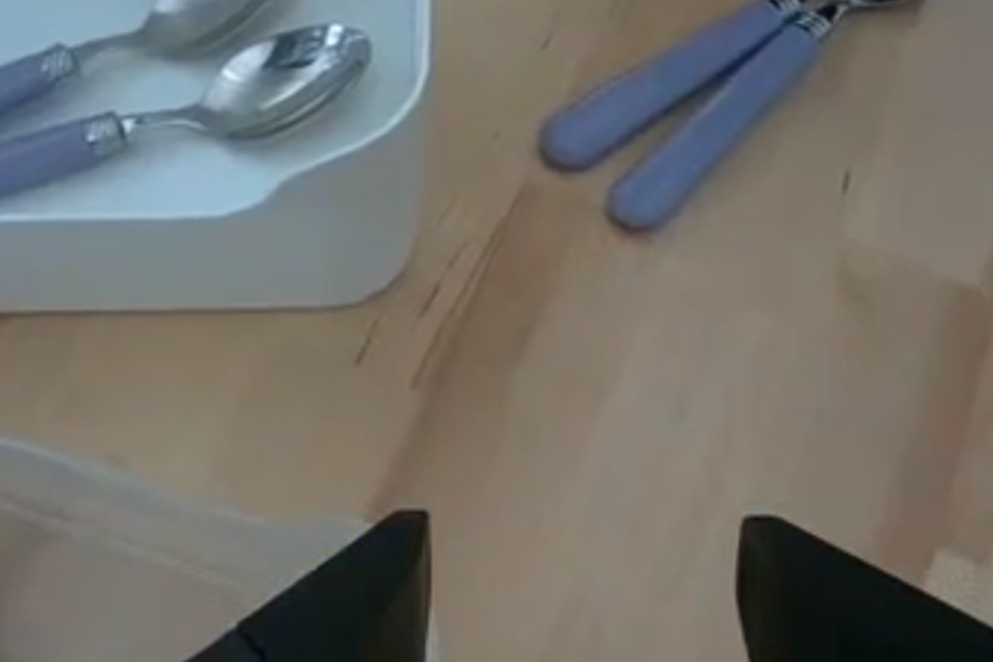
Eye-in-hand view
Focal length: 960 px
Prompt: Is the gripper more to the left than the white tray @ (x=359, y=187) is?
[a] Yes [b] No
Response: b

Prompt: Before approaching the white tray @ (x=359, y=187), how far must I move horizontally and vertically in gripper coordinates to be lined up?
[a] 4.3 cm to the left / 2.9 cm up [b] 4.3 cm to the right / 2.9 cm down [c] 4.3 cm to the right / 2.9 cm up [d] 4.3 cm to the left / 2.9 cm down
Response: a

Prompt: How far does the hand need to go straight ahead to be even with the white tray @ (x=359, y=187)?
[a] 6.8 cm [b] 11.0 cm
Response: b

